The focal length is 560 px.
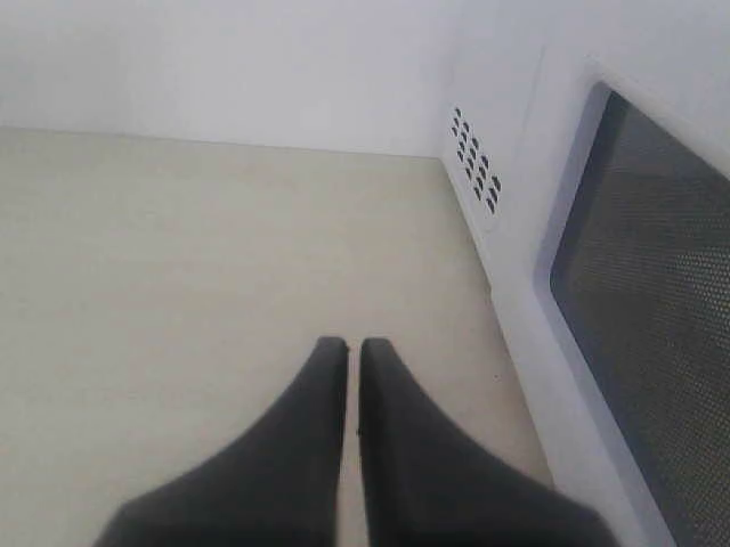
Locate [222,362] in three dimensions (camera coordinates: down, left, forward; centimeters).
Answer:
(7.6, 9.2, 37.1)

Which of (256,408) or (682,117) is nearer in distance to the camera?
(682,117)

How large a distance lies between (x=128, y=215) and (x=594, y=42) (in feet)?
1.329

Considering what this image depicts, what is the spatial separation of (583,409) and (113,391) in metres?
0.269

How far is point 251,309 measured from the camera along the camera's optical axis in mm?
418

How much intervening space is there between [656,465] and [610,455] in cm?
2.2

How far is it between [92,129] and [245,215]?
0.832 ft

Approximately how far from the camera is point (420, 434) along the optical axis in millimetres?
78

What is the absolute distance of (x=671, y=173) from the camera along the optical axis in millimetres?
235

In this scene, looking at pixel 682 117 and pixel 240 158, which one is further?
pixel 240 158

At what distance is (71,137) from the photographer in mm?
641

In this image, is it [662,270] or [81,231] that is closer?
[662,270]

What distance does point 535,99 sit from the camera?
37.0cm

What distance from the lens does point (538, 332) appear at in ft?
1.119

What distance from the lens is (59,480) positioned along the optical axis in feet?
0.961

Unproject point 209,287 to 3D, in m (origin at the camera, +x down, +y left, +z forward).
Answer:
(0.031, 0.119, 0.436)

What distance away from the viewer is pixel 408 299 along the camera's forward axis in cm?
44.4

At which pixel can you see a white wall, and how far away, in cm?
[229,68], 60.8 cm
